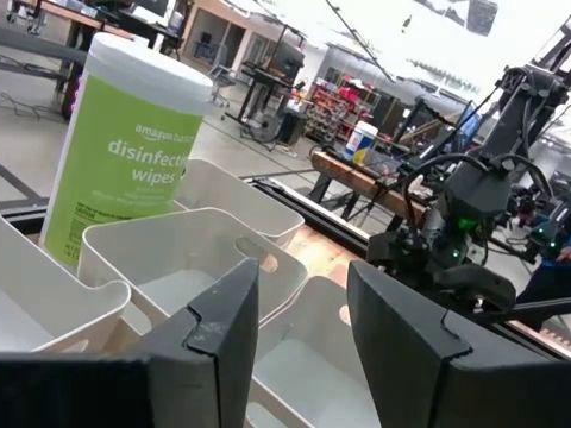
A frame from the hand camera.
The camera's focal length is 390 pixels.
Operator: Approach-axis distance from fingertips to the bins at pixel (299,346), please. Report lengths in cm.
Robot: approx. 24.0 cm
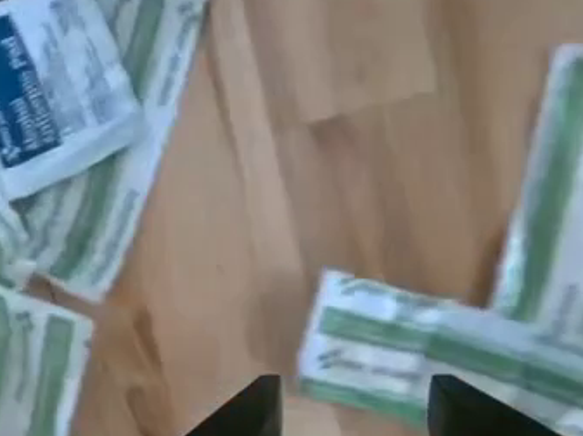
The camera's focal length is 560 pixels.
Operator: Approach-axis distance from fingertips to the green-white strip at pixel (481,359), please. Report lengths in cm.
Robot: approx. 3.5 cm
